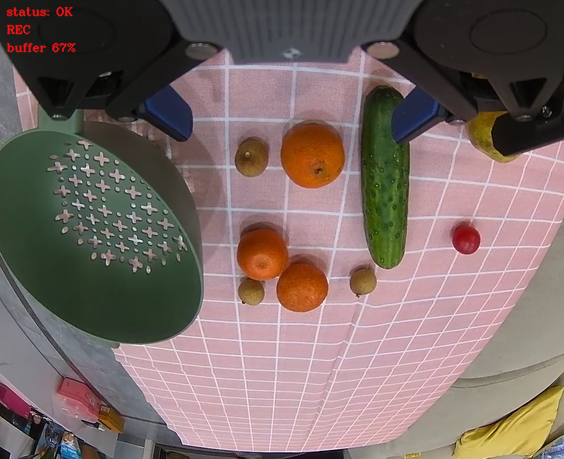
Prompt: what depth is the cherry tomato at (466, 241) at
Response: 26 cm.

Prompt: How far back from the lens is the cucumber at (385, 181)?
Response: 20 cm.

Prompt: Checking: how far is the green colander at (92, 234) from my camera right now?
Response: 27 cm.

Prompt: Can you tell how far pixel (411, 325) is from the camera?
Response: 37 cm.

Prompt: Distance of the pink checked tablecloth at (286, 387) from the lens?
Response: 45 cm.

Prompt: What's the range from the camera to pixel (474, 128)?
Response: 18 cm.

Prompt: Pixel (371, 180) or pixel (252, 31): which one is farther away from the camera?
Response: Pixel (371, 180).

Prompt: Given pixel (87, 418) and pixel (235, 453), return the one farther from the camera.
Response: Pixel (235, 453).

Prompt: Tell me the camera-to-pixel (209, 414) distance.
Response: 54 cm.

